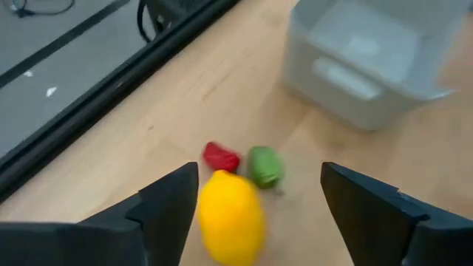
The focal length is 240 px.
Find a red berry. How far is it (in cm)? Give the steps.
Pixel: (220, 157)
Opposite edges: (202, 151), (238, 168)
Size in the image = √((238 - 202)² + (168 - 151)²) = 40 px
Real size ≈ 3.5 cm
Depth = focal length · real size / size in the image = 240 · 3.5 / 40 = 21.0 cm
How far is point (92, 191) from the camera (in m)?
0.21
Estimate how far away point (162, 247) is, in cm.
6.9
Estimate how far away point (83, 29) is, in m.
1.37
